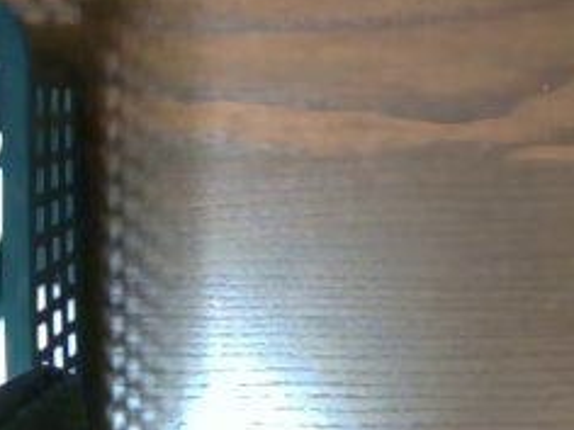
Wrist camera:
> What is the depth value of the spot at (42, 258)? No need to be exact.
I'd say 0.26 metres.
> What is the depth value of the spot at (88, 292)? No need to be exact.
I'd say 0.31 metres.
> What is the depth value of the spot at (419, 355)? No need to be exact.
I'd say 0.30 metres.
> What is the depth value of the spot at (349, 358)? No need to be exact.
I'd say 0.31 metres.
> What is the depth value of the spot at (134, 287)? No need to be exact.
I'd say 0.31 metres.
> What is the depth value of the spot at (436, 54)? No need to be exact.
I'd say 0.29 metres.
